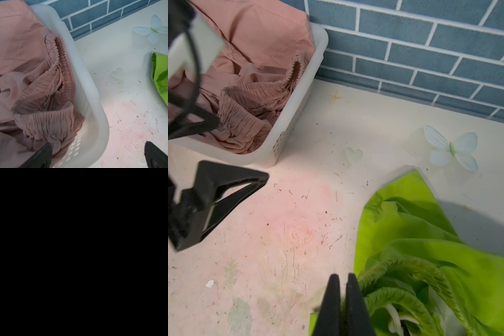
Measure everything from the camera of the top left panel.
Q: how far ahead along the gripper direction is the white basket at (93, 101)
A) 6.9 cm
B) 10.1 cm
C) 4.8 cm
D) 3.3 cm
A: C
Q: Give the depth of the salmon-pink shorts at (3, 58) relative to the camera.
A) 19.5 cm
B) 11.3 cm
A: A
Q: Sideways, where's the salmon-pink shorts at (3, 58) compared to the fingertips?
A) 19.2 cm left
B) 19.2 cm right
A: A
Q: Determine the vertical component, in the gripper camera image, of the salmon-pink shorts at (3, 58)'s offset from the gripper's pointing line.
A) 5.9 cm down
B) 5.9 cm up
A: B
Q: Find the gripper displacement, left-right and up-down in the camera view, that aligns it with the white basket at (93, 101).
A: 0.4 cm left, 1.8 cm up.
